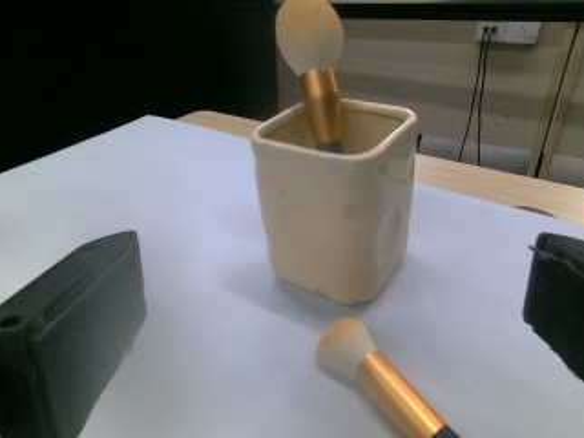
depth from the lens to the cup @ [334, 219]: 21.5 centimeters
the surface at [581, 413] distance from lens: 18.7 centimeters
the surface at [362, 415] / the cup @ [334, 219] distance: 10.0 centimeters
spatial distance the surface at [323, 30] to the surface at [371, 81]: 137.8 centimeters
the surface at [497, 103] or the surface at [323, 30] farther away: The surface at [497, 103]
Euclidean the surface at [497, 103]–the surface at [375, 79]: 44.6 centimeters
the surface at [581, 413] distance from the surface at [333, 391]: 11.9 centimeters
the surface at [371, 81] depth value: 151.9 centimeters
